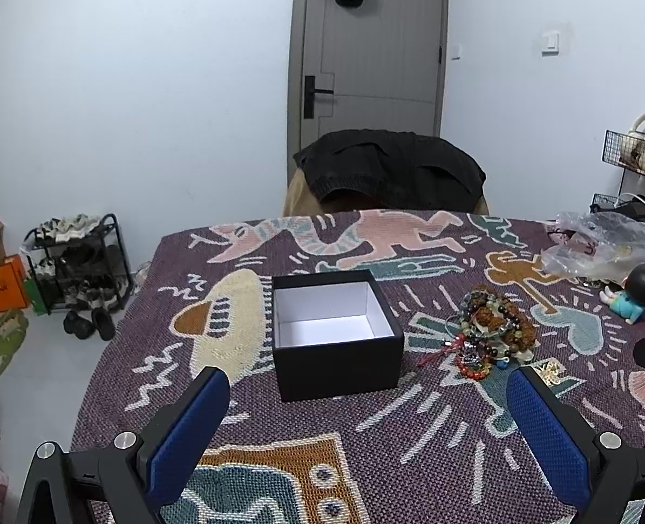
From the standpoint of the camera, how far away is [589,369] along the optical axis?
25.9 cm

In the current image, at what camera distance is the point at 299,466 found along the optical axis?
0.206 meters

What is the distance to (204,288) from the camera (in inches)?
17.00

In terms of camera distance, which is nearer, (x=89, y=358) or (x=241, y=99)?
(x=89, y=358)

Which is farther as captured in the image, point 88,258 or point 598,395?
point 88,258

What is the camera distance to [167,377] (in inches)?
11.21

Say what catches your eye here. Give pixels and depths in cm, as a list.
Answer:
- black open box (335,332): 34.8 cm

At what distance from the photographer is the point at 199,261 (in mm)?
504

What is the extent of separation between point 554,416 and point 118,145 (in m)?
1.975

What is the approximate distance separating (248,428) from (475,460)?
0.180 metres

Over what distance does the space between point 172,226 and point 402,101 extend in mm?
1479

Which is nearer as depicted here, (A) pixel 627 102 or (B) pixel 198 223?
(A) pixel 627 102

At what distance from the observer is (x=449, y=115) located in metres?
1.660

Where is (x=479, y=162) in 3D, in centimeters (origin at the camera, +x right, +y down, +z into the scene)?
(76.2, -50.1, 146.1)

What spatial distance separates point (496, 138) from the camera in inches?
51.16

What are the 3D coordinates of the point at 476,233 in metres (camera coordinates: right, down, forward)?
(0.296, -0.057, 0.591)

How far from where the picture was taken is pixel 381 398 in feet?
0.871

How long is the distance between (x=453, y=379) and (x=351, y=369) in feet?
0.340
